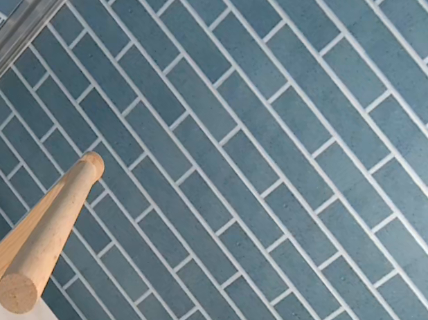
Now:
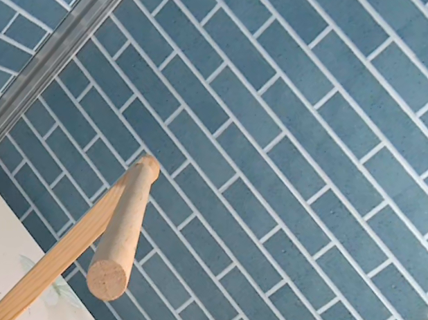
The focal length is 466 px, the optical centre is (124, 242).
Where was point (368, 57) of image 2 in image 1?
[320, 53]
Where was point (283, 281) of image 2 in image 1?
[238, 273]
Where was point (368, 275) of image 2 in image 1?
[319, 267]
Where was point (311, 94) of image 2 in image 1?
[265, 88]
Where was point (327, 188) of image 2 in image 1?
[280, 181]
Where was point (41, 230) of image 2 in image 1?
out of view
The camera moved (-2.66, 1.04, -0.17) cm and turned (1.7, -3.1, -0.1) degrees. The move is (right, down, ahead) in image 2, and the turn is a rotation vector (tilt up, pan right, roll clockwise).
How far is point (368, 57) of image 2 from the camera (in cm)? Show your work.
Match in image 1: (320, 53)
Lens distortion: small, but non-square pixels can throw off triangulation
Estimated depth ≈ 61.5 cm
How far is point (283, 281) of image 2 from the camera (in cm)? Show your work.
Match in image 1: (238, 273)
Lens distortion: small
With the camera's turn undone = (238, 273) rotated by (-1.7, 3.1, 0.1) degrees = (265, 288)
Disparity in x = 265 - 283 = -18 px
Pixels from centre = 265 - 124 = 141 px
Depth = (focal length * move right - pixels from centre * move ahead) / disparity = (466 * (-2.66) - 141 * (-0.17)) / (-18) = (-1239.56 - (-23.97)) / (-18) = -1215.59 / (-18) = 67.5 cm
